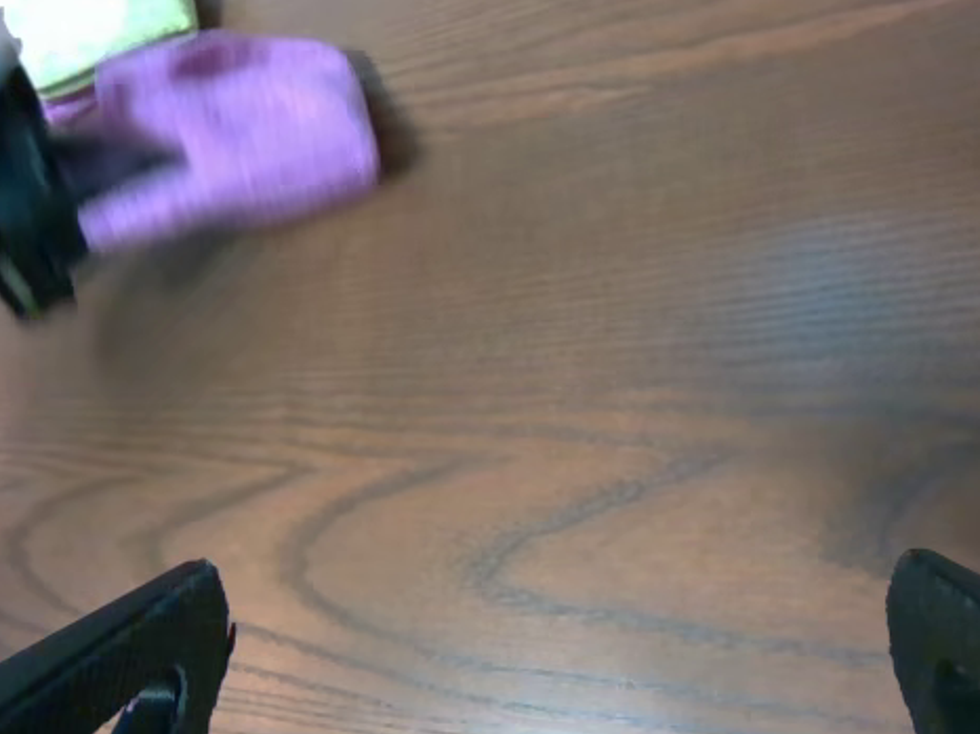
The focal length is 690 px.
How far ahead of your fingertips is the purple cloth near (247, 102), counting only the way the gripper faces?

Approximately 304 mm

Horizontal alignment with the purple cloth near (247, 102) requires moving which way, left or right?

Left

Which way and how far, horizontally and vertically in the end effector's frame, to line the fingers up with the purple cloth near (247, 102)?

Left: 156 mm, up: 46 mm

